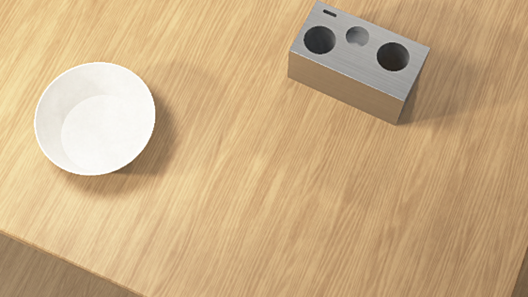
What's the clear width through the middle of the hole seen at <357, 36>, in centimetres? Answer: 2.5 cm.
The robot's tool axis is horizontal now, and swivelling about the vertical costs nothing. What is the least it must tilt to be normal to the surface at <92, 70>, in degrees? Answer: 19 deg.
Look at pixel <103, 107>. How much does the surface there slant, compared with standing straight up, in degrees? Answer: 90 deg.
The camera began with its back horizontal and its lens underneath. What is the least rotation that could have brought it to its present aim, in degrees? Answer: 21 deg.
